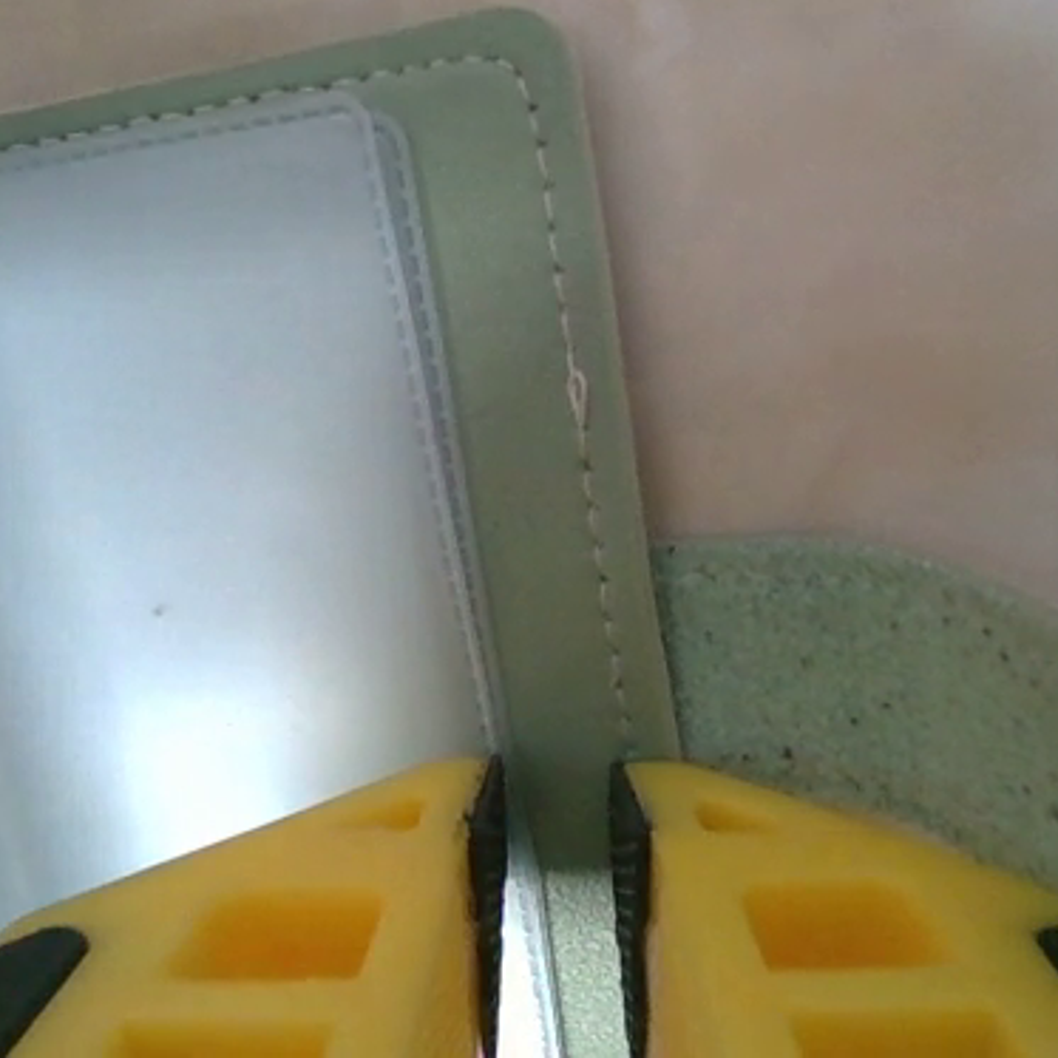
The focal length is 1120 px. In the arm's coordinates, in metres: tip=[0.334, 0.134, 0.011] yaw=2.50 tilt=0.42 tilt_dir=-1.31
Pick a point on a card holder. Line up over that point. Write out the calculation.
Card holder: at (219, 435)
Where the gripper would land: (563, 810)
Offset right in the picture ≈ -0.031 m
Offset up in the picture ≈ 0.031 m
Picture right, in the arm's axes = (cos(yaw), sin(yaw)) = (cos(2.50), sin(2.50)) = (-0.801, 0.598)
Picture up, in the arm's axes = (-sin(yaw), cos(yaw)) = (-0.598, -0.801)
Move = offset right * picture right + offset up * picture up = -0.031 * (-0.801, 0.598) + 0.031 * (-0.598, -0.801) = (0.006, -0.043) m
Goal = tip + move = (0.334, 0.134) + (0.006, -0.043) = (0.340, 0.091) m
Length of the move = sqrt(0.006^2 + (-0.043)^2) = 0.043 m
Lined up already (within 0.02 m)? 0.043 >= 0.02, so no
